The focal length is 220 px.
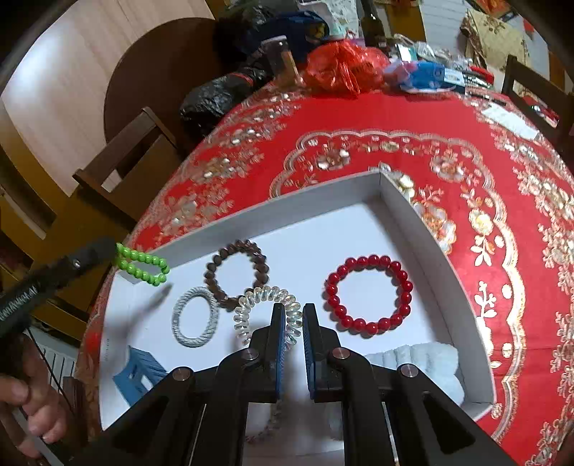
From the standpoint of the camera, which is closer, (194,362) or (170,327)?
(194,362)

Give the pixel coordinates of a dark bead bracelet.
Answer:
(236, 272)

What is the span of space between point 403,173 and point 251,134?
302mm

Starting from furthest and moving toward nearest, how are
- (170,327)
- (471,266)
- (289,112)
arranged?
(289,112), (170,327), (471,266)

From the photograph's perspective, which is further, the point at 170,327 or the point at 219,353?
the point at 170,327

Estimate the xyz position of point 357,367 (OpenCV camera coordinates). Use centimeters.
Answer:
(2.5, 4.0, 6.9)

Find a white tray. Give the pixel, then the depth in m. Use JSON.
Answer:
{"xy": [402, 200], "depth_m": 0.160}

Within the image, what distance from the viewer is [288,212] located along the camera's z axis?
208 mm

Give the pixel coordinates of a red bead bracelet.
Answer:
(369, 294)

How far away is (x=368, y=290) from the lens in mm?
161

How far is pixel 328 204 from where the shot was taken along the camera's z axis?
8.13 inches

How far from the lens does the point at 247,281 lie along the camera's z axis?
0.20 metres

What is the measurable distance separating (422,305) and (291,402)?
4.65 inches

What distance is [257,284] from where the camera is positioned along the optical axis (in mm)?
187

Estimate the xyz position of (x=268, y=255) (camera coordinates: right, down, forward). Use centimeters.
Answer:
(-1.8, 0.1, 20.7)

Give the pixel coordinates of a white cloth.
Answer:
(419, 362)

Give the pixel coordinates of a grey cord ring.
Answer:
(195,316)

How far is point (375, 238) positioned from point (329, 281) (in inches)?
2.29

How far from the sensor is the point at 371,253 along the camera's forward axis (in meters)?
0.18

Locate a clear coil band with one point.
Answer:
(267, 311)

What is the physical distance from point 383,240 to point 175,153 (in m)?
0.85

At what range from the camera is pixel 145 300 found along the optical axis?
0.758 ft

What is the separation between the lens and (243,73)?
0.70m
